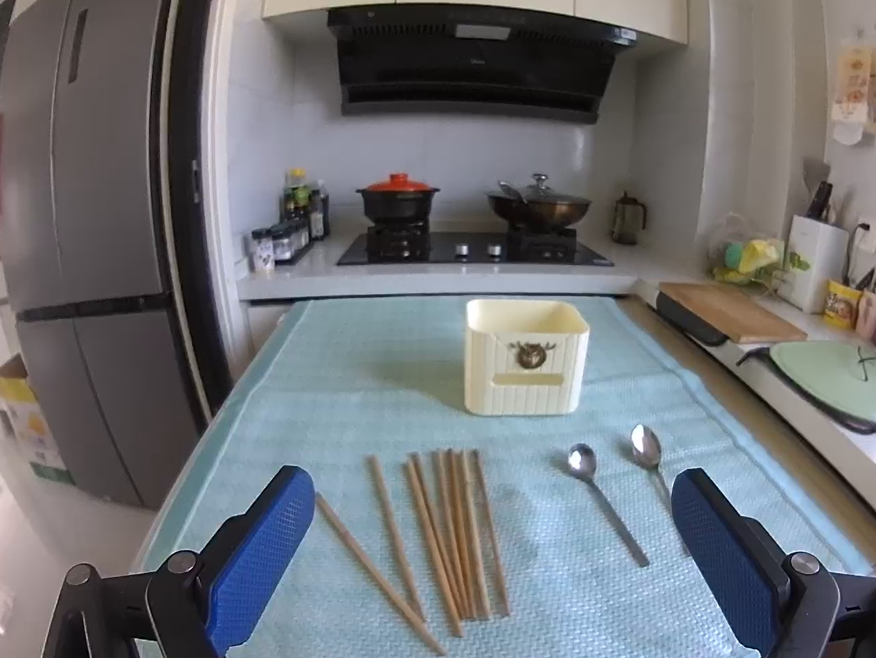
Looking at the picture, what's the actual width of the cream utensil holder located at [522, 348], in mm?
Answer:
158 millimetres
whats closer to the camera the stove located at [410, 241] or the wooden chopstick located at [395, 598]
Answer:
The wooden chopstick
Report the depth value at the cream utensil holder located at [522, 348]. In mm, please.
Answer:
540 millimetres
